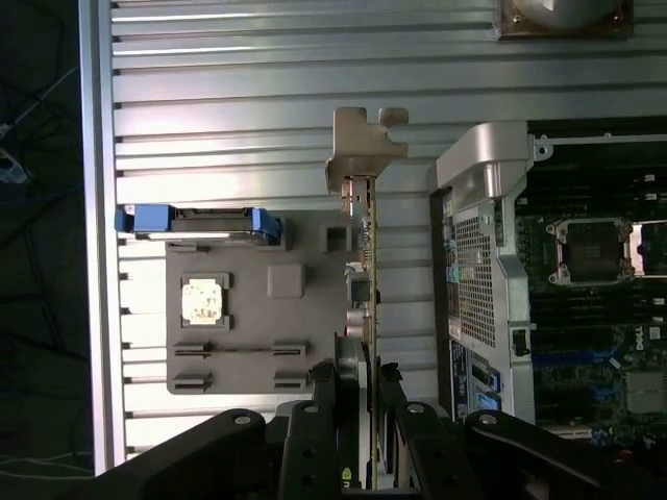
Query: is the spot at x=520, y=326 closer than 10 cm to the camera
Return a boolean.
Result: False
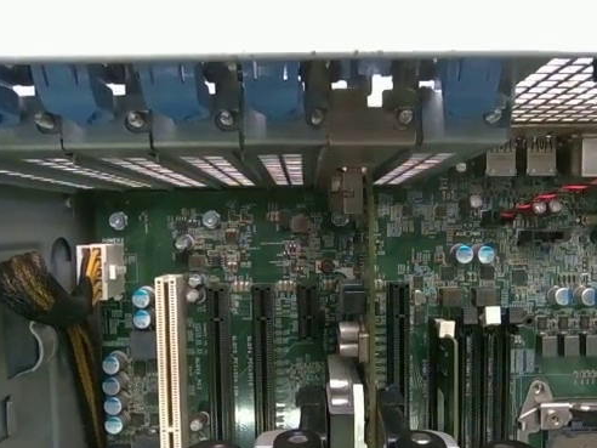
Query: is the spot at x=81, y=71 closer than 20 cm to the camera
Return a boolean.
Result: True
